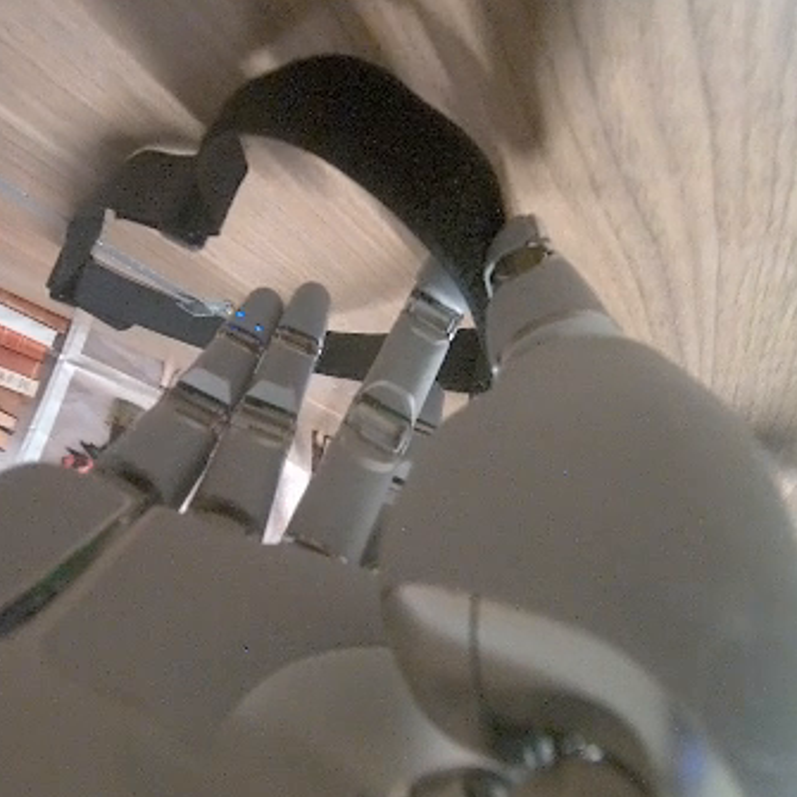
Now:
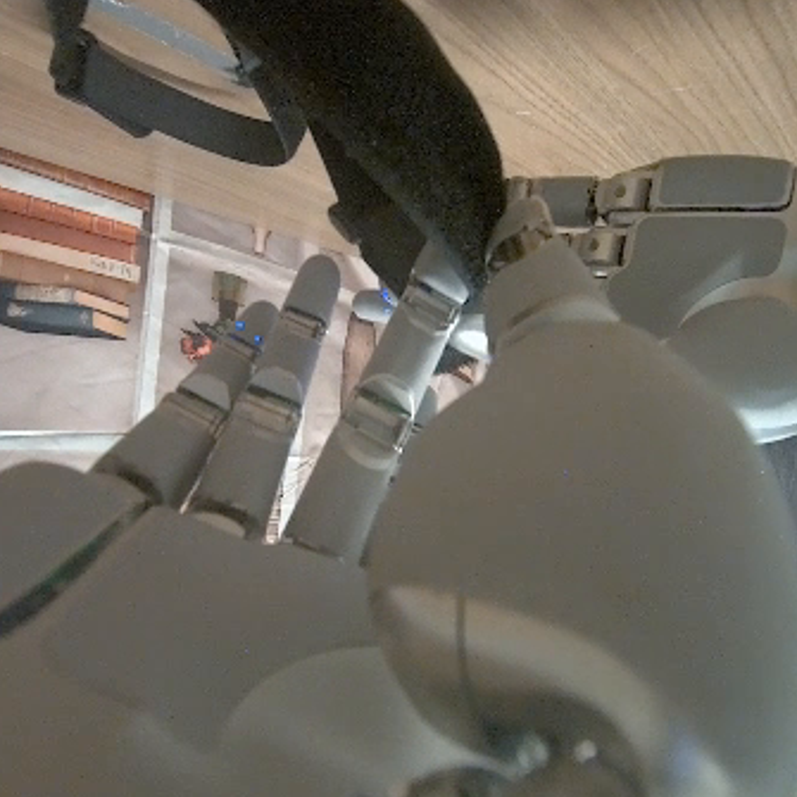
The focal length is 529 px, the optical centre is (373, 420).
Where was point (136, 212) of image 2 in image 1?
[50, 333]
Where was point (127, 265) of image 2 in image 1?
[26, 379]
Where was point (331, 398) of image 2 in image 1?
hidden
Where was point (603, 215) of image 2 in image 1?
hidden
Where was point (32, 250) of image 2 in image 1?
out of view
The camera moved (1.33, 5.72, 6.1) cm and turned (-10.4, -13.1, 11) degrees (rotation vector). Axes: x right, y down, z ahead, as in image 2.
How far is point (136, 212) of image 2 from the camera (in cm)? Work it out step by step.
In image 1: (50, 333)
Lens distortion: small, but non-square pixels can throw off triangulation
Estimated depth ≈ 51.9 cm
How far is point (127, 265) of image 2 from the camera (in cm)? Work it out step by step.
In image 1: (26, 379)
Lens distortion: small, but non-square pixels can throw off triangulation
Estimated depth ≈ 51.8 cm
